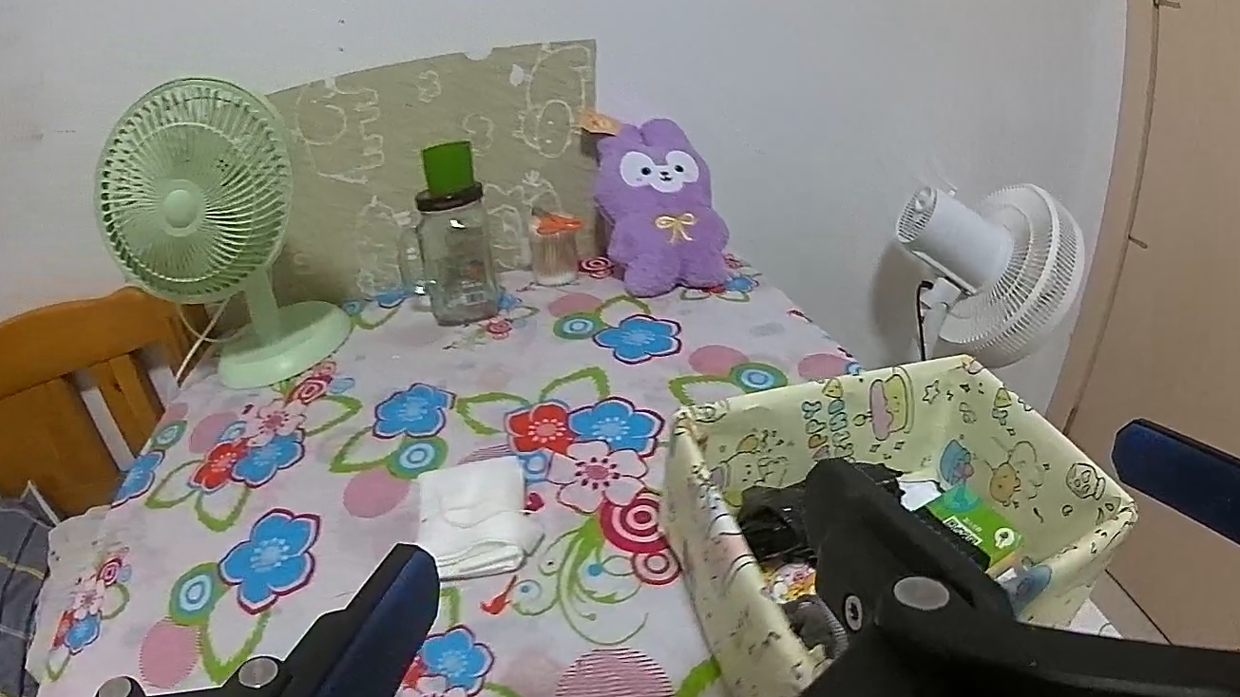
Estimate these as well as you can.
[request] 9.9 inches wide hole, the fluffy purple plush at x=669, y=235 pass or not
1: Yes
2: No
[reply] 1
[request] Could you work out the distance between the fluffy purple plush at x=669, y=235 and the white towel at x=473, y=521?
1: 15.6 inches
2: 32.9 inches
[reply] 1
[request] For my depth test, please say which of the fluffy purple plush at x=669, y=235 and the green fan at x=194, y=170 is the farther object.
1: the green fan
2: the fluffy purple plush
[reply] 2
